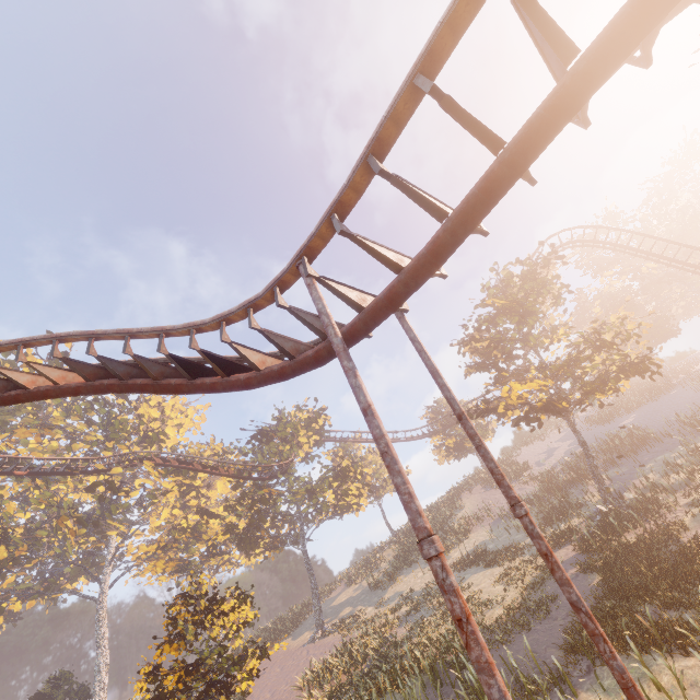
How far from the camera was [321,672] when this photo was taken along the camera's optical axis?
20.7 m

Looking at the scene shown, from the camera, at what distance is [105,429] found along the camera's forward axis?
119ft

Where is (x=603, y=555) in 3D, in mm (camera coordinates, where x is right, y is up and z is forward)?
(11903, -9641, 16453)

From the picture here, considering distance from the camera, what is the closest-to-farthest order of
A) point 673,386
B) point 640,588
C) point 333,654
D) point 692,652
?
point 692,652 < point 640,588 < point 333,654 < point 673,386

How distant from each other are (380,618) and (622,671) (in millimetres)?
26654

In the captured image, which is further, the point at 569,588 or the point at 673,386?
the point at 673,386

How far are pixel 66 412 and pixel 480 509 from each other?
4512cm

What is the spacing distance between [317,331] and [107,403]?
4332 cm

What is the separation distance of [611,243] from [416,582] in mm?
35377

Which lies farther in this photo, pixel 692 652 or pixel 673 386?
pixel 673 386

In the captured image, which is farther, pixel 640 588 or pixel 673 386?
pixel 673 386

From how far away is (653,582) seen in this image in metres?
12.2

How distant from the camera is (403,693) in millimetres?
13000

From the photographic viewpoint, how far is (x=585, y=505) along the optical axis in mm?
23906

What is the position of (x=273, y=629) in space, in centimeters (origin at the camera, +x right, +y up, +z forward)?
(-804, -2954, 3700)

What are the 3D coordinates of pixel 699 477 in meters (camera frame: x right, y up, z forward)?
(18.39, -6.71, 18.42)

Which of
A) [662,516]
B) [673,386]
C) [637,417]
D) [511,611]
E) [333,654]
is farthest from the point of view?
[673,386]

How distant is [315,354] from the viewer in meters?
6.04

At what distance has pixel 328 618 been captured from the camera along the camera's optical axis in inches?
1283

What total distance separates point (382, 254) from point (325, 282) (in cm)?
93

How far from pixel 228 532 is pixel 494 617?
25.0 metres

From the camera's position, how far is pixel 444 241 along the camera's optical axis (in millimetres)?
4383

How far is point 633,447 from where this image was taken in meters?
29.0
